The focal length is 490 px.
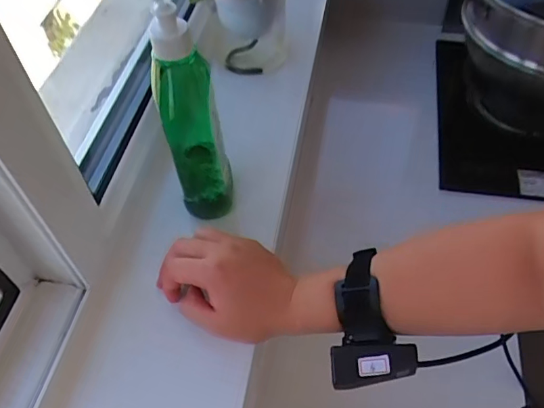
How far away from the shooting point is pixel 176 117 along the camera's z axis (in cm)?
41.8

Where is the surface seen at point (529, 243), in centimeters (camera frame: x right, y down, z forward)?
(18.4, 2.8, 33.8)

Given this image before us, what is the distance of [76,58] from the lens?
742mm

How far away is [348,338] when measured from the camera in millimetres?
400

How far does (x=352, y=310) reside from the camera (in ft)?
1.277

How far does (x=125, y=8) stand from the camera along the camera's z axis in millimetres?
803

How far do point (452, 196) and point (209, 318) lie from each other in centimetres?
51.1

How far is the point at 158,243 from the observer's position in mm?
611

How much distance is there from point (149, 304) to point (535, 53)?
61.7 centimetres

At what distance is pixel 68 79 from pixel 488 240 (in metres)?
0.619

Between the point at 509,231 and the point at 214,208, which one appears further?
the point at 214,208

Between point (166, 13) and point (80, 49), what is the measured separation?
1.491ft

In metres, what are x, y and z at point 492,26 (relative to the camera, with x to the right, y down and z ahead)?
(0.332, -0.266, 0.728)

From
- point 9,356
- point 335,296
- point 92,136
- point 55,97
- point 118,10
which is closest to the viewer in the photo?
point 335,296

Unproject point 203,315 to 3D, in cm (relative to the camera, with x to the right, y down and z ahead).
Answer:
(-5.7, 9.3, 40.8)

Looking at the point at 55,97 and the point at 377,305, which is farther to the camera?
the point at 55,97

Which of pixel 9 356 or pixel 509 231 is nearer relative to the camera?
pixel 509 231

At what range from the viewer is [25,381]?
44.4 centimetres

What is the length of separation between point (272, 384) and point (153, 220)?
240 millimetres

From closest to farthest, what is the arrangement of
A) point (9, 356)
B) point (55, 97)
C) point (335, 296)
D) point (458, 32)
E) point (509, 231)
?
point (509, 231), point (335, 296), point (9, 356), point (55, 97), point (458, 32)

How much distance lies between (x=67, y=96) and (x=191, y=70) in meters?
0.391

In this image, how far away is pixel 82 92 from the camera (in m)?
0.694

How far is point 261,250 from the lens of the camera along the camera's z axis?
0.442 meters
